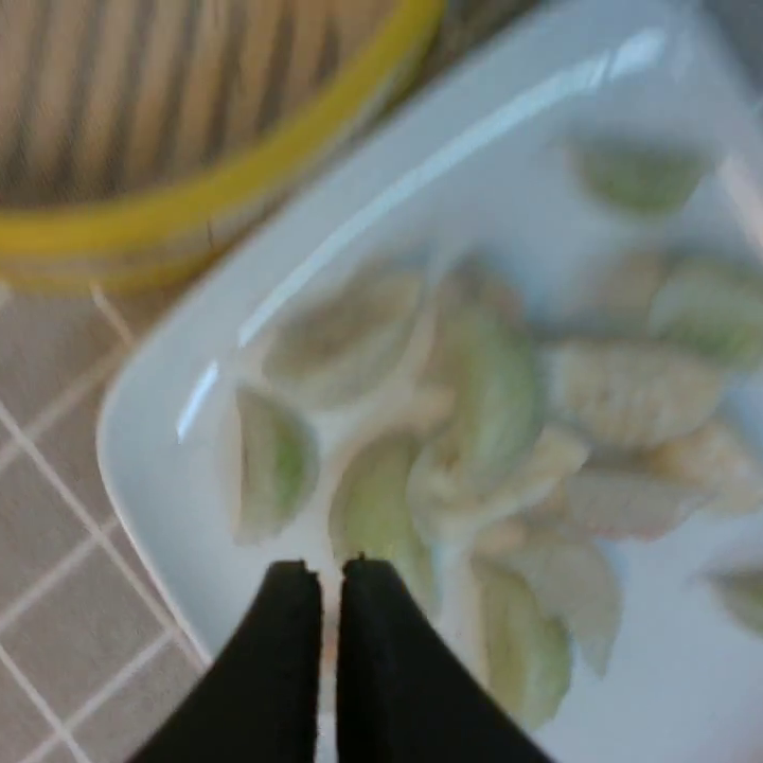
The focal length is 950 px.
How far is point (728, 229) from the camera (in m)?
0.316
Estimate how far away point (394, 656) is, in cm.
9.0
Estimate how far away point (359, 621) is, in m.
0.098
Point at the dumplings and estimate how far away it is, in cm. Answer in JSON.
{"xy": [627, 391], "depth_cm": 30.0}
